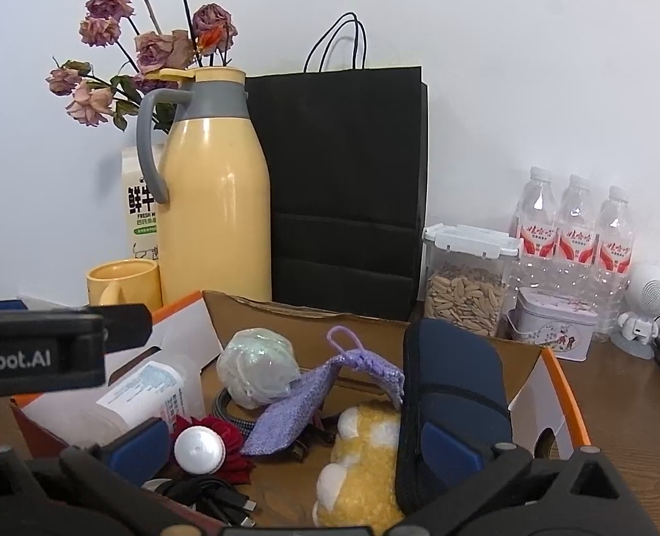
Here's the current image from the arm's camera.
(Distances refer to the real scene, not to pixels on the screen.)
Query: Checking: how far is the spot at x=543, y=448 from the spot at x=530, y=163? Use a full sentence.
Result: Measured in 3D, the distance from the spot at x=543, y=448 to the spot at x=530, y=163 is 0.429 m.
Query: From the camera, how far is the spot at x=585, y=168? Use a full sentence.
Result: The distance between the camera and the spot at x=585, y=168 comes out to 0.474 m.
Query: More than 0.2 m between the camera and the spot at x=150, y=93? Return a boolean.
Result: true
Query: Relative to the camera, is the spot at x=545, y=213 farther off than the spot at x=543, y=448? Return a boolean.
Result: true
Query: distance from camera to the spot at x=530, y=163? Use a full sentence.
Result: The distance from the camera to the spot at x=530, y=163 is 0.504 m.
